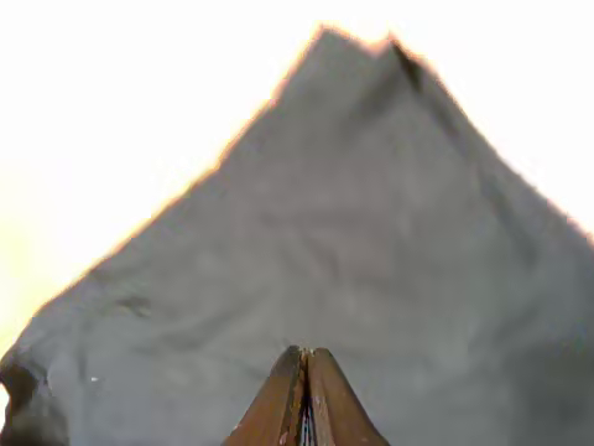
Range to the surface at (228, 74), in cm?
It's roughly 30.6 cm from the lens.

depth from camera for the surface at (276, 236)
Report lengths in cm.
29.0 cm.

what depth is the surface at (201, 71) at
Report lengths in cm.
The depth is 32.4 cm.

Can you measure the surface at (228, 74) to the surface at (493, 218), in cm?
roughly 21.5 cm

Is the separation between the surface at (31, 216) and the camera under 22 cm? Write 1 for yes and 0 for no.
0

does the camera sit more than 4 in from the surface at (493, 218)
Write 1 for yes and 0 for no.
1

